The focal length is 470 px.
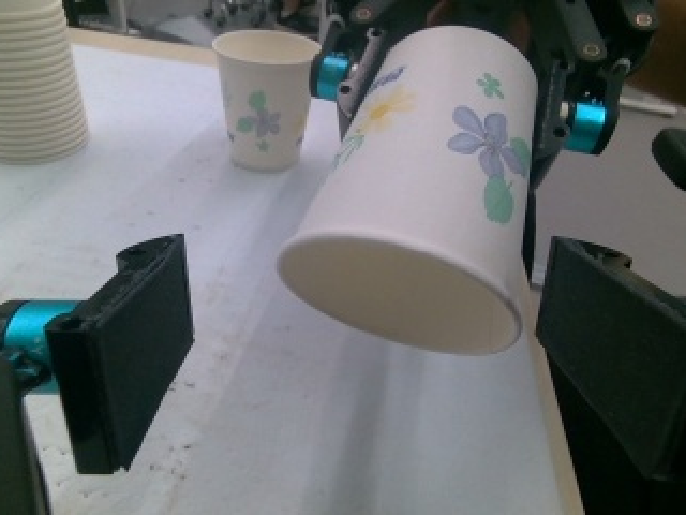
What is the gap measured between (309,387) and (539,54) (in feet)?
0.51

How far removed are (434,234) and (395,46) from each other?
0.271 ft

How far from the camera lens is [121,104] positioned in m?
0.40

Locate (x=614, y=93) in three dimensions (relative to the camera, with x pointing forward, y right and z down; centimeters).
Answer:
(14.8, 8.5, -5.2)

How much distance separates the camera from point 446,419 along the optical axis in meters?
0.20

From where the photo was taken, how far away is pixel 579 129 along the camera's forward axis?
14.5 centimetres

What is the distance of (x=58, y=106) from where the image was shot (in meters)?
0.30

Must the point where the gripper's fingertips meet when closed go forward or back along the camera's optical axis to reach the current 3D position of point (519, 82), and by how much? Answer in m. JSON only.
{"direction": "forward", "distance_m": 0.024}

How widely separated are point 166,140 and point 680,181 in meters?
0.40

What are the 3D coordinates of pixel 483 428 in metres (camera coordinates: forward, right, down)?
(0.197, 0.059, 0.071)

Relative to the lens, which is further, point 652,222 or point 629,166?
point 629,166

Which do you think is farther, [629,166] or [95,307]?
[629,166]

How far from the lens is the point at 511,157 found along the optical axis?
0.399ft

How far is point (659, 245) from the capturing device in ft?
4.36

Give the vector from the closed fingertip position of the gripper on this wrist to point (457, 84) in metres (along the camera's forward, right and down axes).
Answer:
(0.014, 0.025, -0.053)

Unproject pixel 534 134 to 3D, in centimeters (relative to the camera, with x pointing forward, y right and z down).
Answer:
(14.2, 5.8, -3.7)

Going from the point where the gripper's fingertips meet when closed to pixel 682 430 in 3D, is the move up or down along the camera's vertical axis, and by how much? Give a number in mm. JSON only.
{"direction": "down", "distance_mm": 19}

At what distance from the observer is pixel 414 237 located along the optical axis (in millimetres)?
101

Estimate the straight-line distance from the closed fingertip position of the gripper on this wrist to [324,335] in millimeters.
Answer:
117

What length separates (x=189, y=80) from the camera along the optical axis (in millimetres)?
457

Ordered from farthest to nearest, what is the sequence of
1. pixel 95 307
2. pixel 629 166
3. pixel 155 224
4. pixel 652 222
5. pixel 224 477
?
1. pixel 629 166
2. pixel 652 222
3. pixel 155 224
4. pixel 224 477
5. pixel 95 307

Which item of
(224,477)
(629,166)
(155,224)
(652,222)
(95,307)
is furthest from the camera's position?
(629,166)

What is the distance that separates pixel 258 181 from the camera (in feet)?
1.07

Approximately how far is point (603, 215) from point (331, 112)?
1.27 meters

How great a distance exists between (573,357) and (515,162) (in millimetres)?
53

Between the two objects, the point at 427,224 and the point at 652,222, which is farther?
the point at 652,222

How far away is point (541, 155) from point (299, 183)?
211 millimetres
